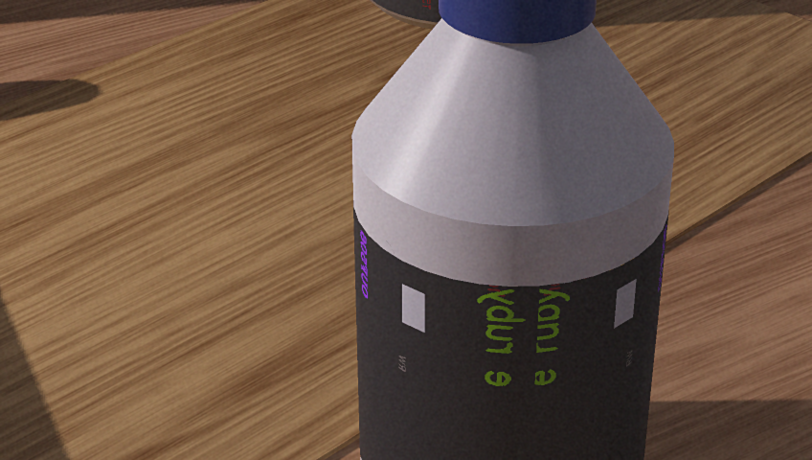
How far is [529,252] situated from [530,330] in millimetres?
18

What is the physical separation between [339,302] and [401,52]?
0.490 ft

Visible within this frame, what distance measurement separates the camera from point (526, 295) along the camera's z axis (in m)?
0.304

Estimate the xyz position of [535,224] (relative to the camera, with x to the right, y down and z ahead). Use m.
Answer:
(0.024, -0.001, 0.295)

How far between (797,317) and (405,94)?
0.168m

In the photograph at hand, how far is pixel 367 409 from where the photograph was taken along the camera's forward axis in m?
0.345

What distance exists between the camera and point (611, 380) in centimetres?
32.4

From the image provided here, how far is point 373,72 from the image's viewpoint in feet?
1.792

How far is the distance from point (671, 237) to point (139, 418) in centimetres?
16.3

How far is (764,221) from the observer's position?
470mm

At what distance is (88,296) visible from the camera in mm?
437

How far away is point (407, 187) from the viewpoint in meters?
0.302

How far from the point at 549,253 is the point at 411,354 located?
0.039m

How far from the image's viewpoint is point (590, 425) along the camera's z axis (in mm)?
327

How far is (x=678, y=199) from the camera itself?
47.7 centimetres

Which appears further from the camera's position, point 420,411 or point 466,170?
point 420,411

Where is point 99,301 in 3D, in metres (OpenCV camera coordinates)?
(-0.083, 0.019, 0.436)

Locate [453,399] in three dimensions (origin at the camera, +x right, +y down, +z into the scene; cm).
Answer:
(0.9, 3.4, 32.0)

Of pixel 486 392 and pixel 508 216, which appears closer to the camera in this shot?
pixel 508 216

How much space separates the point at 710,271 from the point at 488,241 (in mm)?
167

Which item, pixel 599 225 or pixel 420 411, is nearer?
pixel 599 225
